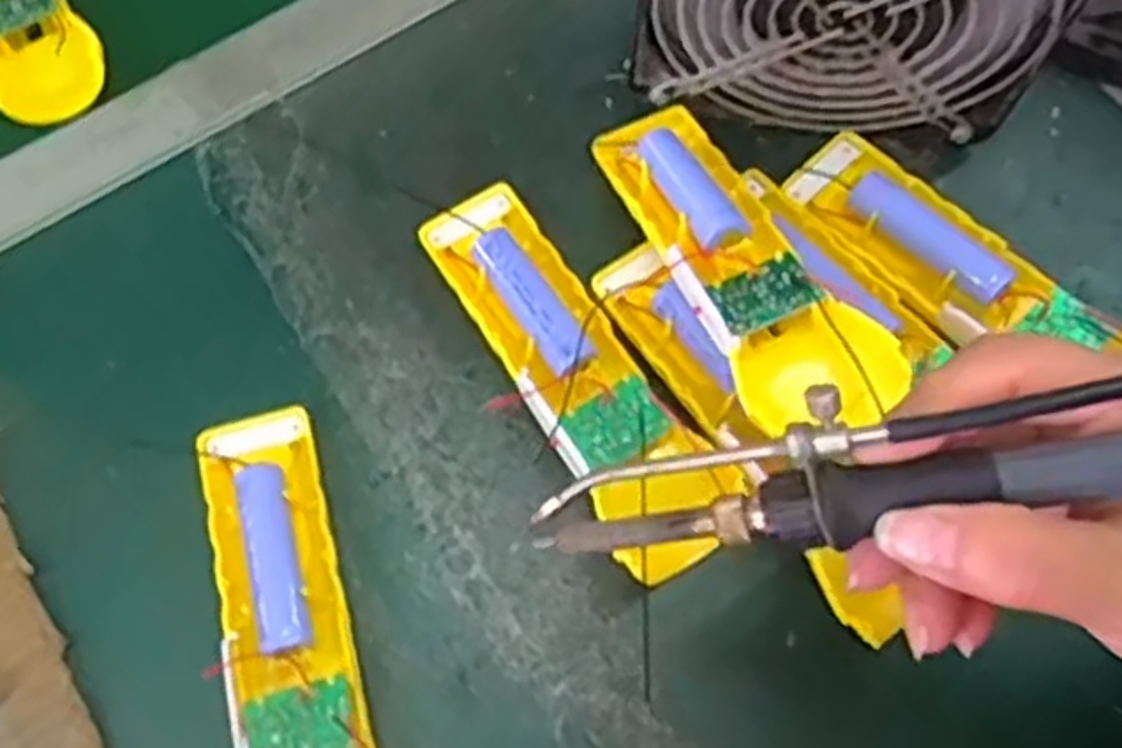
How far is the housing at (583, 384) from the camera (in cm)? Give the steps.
Edge pixels: (479, 192), (706, 559)
Actual size ≈ 16.2 cm
Size in pixels = √((706 − 479)² + (559 − 192)²) = 432 px
Focal length ≈ 1080 px
Distance from the camera = focal length × actual size / size in pixels = 1080 × 16.2 / 432 = 40.5 cm
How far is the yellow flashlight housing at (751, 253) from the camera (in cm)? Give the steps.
Edge pixels: (669, 108), (857, 426)
Actual size ≈ 13.2 cm
Size in pixels = √((857 − 669)² + (426 − 108)²) = 369 px
Distance from the camera = focal length × actual size / size in pixels = 1080 × 13.2 / 369 = 38.6 cm
